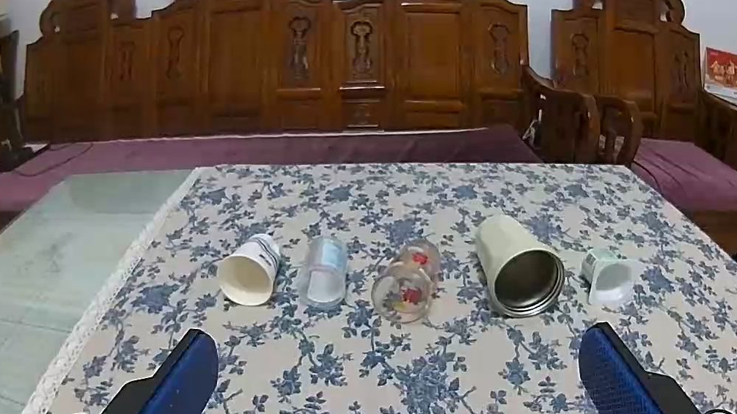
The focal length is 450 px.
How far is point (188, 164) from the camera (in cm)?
125.5
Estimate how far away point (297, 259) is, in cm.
62.7
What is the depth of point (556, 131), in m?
1.245
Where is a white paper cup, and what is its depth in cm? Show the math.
Location: (247, 275)
Endpoints: (236, 251), (271, 295)
Size in pixels = √((271 − 236)² + (295 − 251)²) = 56 px
Real size ≈ 6.8 cm
Distance = focal length × real size ÷ size in pixels = 450 × 6.8 ÷ 56 = 54.6 cm
